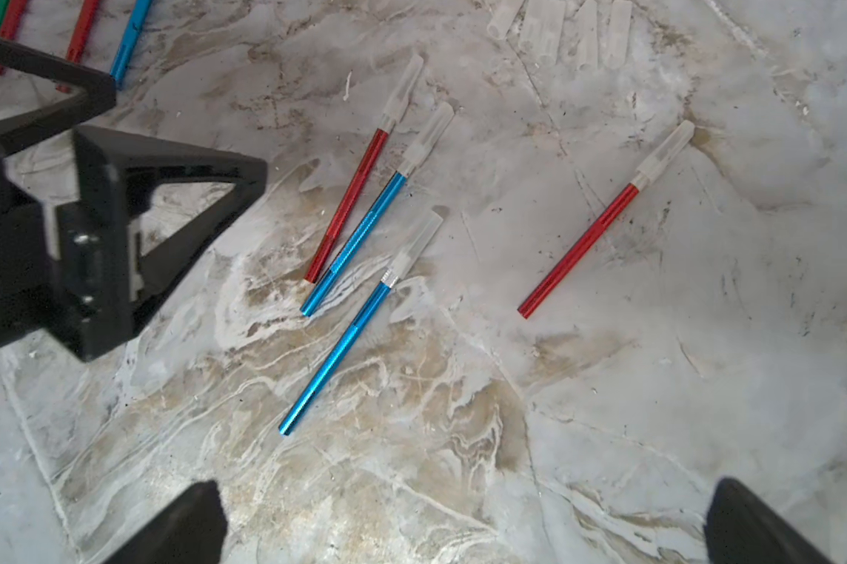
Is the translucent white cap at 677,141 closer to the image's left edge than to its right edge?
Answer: No
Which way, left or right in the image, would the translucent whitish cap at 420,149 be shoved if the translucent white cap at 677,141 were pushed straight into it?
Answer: Left
